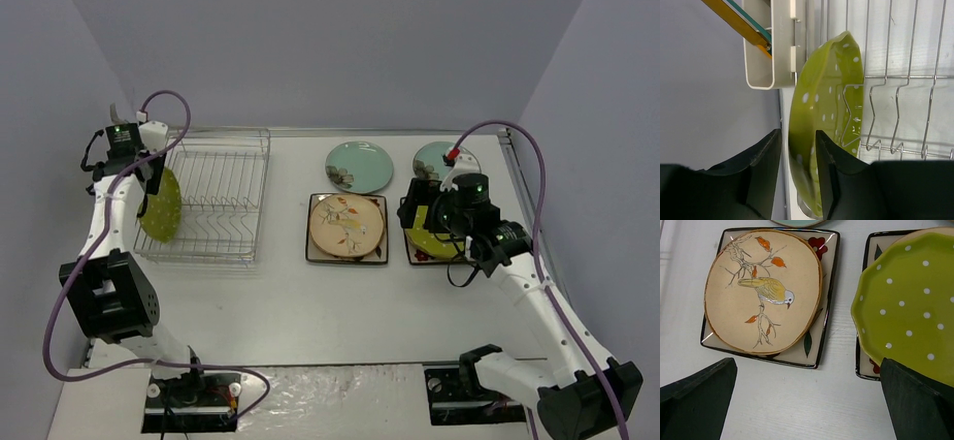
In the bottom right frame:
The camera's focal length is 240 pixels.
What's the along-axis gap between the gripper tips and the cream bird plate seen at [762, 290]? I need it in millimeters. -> 214 millimeters
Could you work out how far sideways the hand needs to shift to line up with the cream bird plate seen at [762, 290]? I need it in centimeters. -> 7.0 centimeters left
